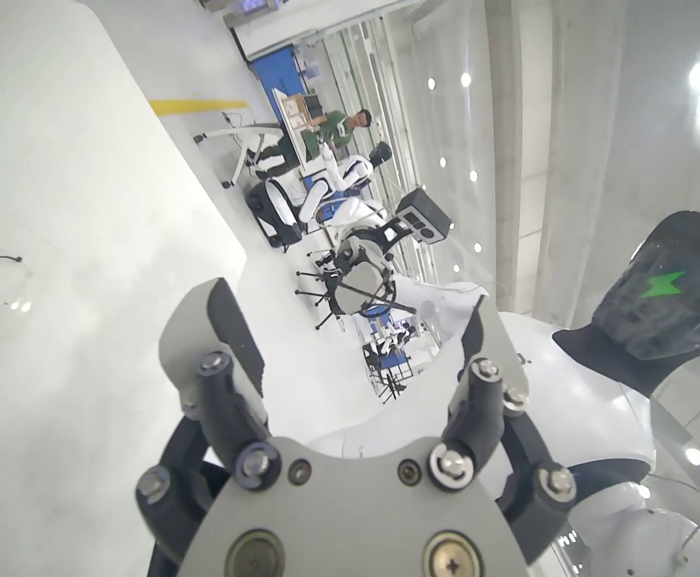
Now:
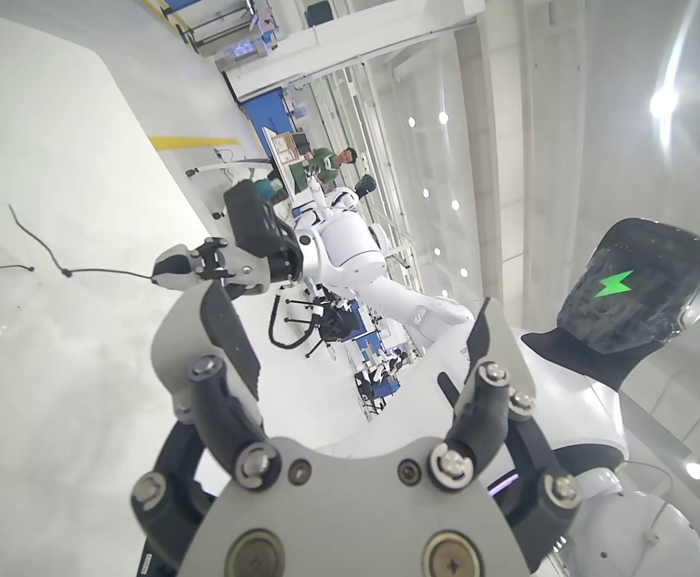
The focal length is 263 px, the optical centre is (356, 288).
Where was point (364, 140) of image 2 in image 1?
[379, 103]
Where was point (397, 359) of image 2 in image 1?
[405, 333]
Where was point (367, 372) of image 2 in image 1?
[375, 344]
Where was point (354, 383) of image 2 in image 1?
[362, 354]
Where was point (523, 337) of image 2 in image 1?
[553, 336]
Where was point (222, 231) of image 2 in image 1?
[232, 201]
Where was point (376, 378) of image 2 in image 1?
[384, 350]
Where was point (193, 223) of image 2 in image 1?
[198, 197]
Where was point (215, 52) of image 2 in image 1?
[223, 7]
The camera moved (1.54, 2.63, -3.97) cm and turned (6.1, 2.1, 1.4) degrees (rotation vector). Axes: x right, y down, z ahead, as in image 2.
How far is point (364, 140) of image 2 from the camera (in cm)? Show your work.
Match in image 1: (379, 103)
Lens distortion: small
Corrected for the turn = (379, 103) rotated by (-6.1, -2.1, -1.4) degrees = (364, 142)
Shift in y = 142 − 140 = 2 px, too small to triangulate
Depth ≈ 564.9 cm
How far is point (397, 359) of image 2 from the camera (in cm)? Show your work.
Match in image 1: (405, 333)
Lens distortion: small
Corrected for the turn = (405, 333) rotated by (-6.1, -2.1, -1.4) degrees = (398, 361)
Shift in y = 361 − 359 = 2 px, too small to triangulate
Depth ≈ 523.3 cm
